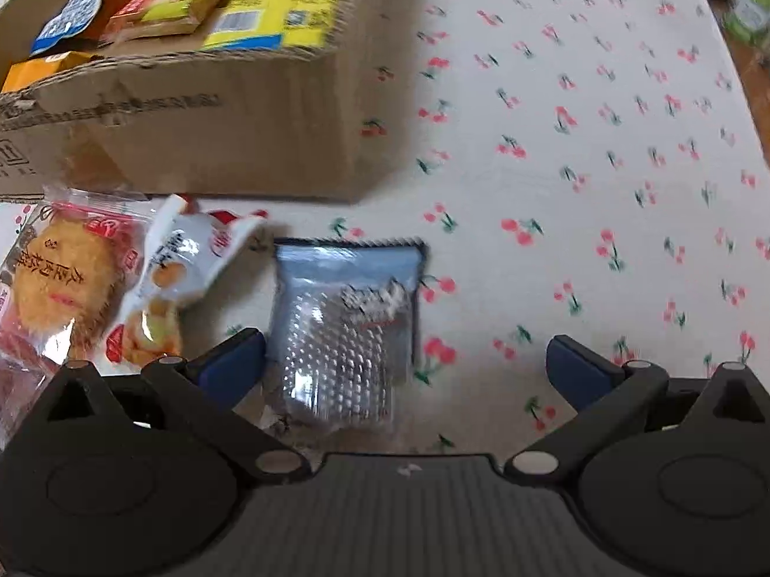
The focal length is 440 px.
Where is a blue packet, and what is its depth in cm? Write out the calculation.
Position in the image: (343, 326)
Edges: (271, 328), (414, 338)
Span in pixels = √((414 - 271)² + (338 - 328)²) = 143 px
Actual span ≈ 5.1 cm
Depth = focal length · actual span / span in pixels = 440 · 5.1 / 143 = 15.7 cm
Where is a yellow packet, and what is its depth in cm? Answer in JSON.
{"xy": [285, 2], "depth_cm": 19.5}
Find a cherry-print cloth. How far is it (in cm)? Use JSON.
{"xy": [557, 126], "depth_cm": 20.9}
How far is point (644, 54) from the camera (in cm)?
24.9
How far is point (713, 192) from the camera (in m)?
0.20
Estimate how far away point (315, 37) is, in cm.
18.1
